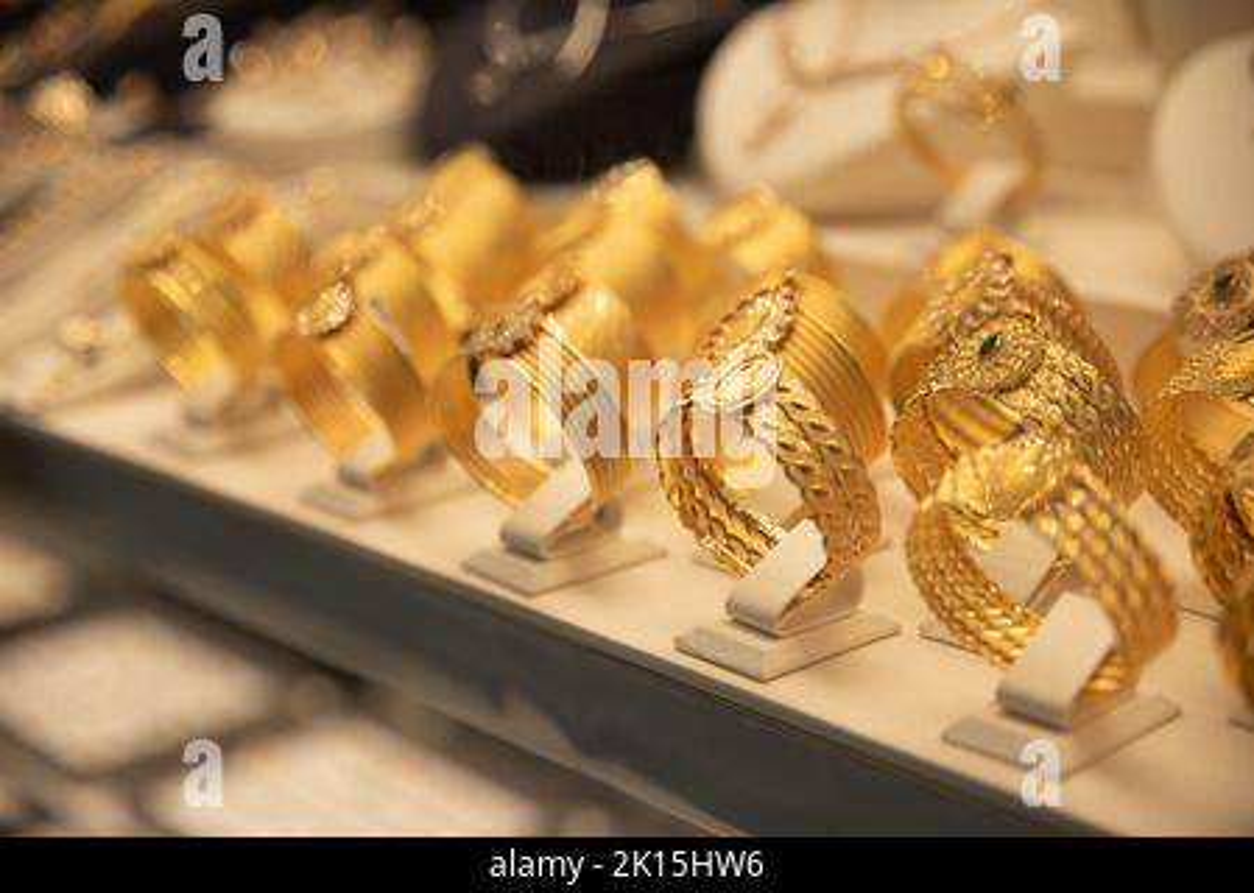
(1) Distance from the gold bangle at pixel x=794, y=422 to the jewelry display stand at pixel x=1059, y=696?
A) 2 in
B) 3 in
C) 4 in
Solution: C
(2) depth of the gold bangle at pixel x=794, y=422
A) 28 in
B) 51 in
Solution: A
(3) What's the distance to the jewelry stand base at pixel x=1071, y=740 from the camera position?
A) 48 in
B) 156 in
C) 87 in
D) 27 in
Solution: D
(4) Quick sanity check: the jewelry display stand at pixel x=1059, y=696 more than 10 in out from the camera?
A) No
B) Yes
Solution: B
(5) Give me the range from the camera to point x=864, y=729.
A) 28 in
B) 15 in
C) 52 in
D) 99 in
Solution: A
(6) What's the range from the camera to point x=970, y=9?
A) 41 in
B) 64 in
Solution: A
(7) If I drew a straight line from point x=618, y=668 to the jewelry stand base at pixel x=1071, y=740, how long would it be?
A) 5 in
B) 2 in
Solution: A
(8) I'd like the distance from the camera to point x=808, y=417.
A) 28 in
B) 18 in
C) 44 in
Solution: A
